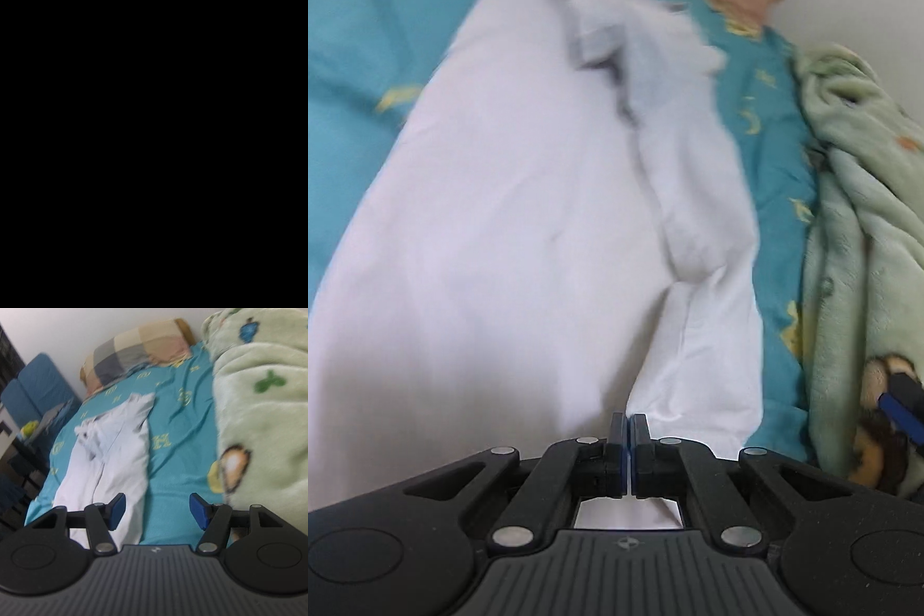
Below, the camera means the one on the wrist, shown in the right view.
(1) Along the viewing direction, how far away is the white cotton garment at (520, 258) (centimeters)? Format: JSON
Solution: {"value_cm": 19.6}
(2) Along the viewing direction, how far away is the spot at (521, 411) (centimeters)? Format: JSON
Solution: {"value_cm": 17.6}
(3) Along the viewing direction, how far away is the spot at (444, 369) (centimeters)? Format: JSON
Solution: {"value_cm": 16.1}
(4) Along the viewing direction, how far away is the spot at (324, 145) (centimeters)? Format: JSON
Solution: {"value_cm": 14.9}
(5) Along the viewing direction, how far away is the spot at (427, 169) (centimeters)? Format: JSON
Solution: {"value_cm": 17.3}
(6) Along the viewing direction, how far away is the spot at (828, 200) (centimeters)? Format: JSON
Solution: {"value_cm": 48.3}
